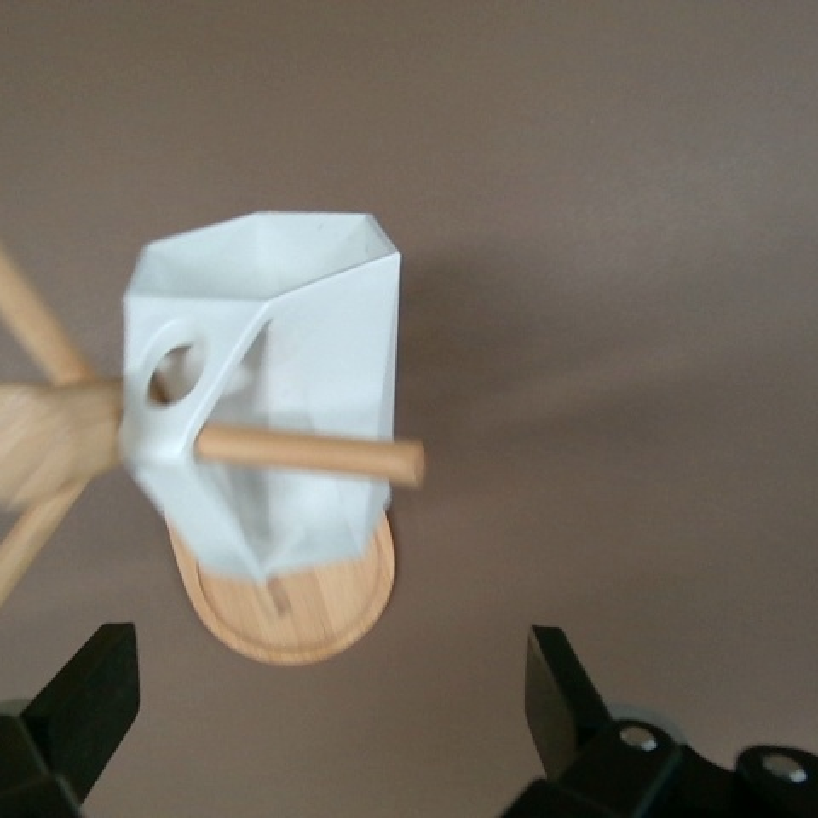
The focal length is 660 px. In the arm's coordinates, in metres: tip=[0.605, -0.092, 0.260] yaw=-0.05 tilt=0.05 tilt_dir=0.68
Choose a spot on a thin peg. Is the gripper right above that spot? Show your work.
Thin peg: pixel (309, 452)
Spot straight below the gripper: (344, 488)
Error right in the image ≈ -0.004 m
Error up in the image ≈ 0.055 m
Image right, in the arm's axes = (cos(yaw), sin(yaw)) = (cos(-0.05), sin(-0.05)) = (0.999, -0.050)
Image up, in the arm's axes = (-sin(yaw), cos(yaw)) = (0.050, 0.999)
Move = error right × image right + error up × image up = -0.004 × (0.999, -0.050) + 0.055 × (0.050, 0.999) = (-0.001, 0.055) m
Goal = tip + move = (0.605, -0.092) + (-0.001, 0.055) = (0.604, -0.037) m
Length of the move = √((-0.001)² + 0.055²) = 0.055 m
Lined up (within 0.02 m)? 0.055 ≥ 0.02, so no
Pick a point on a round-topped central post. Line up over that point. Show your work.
Round-topped central post: pixel (16, 452)
Spot straight below the gripper: (344, 488)
Error right in the image ≈ -0.062 m
Error up in the image ≈ 0.058 m
Image right, in the arm's axes = (cos(yaw), sin(yaw)) = (cos(-0.05), sin(-0.05)) = (0.999, -0.050)
Image up, in the arm's axes = (-sin(yaw), cos(yaw)) = (0.050, 0.999)
Move = error right × image right + error up × image up = -0.062 × (0.999, -0.050) + 0.058 × (0.050, 0.999) = (-0.059, 0.061) m
Goal = tip + move = (0.605, -0.092) + (-0.059, 0.061) = (0.546, -0.031) m
Length of the move = √((-0.059)² + 0.061²) = 0.085 m
Lined up already (within 0.02 m)? 0.085 ≥ 0.02, so no
